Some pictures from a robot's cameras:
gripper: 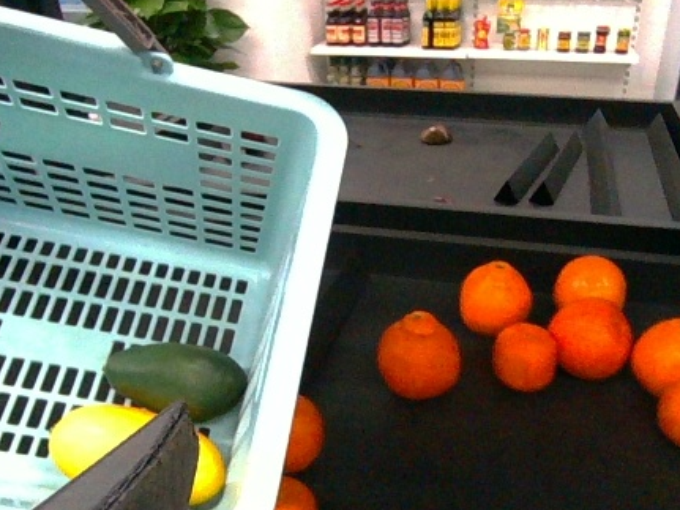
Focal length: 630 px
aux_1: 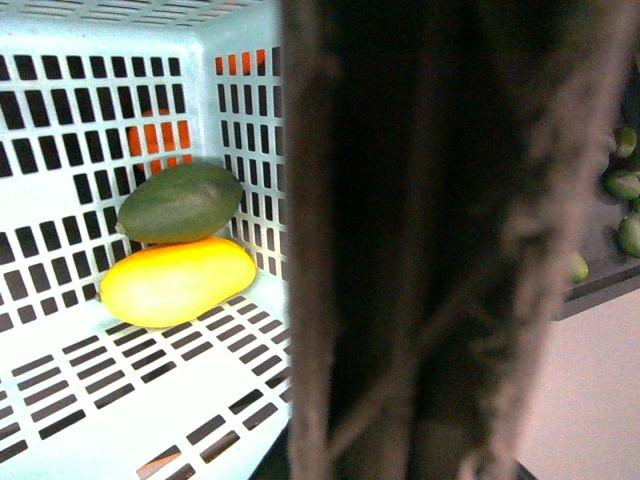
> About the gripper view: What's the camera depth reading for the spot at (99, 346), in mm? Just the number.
520
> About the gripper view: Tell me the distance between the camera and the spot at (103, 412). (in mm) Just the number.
448
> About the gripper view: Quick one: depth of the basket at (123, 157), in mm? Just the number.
475
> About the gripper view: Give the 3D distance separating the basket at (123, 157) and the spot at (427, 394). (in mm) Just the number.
383
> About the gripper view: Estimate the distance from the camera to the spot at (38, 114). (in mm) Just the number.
452
